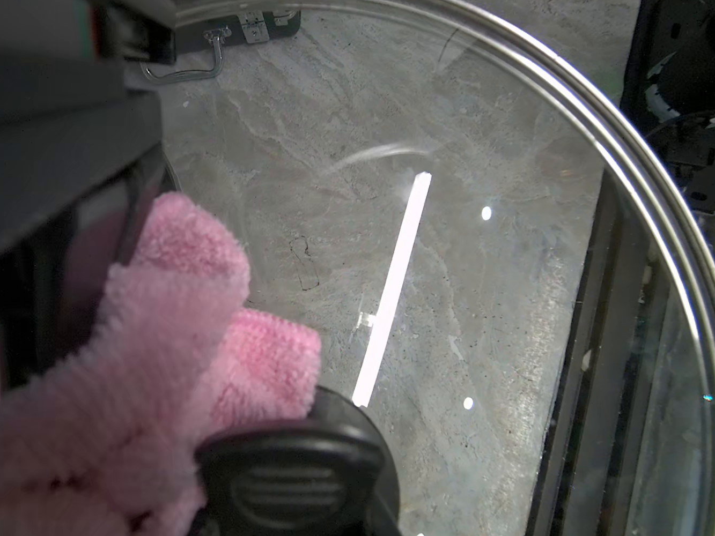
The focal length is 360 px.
Does point 442,252 sit beyond the 20 cm mark from the camera?
Yep.

How far does the camera sit from point 525,195?
About 38.1 cm.

Let me know the depth of point 606,205.
About 37.4 cm.

How far apart are point 526,358 and point 628,388 in real space, point to point?
About 7.4 cm.

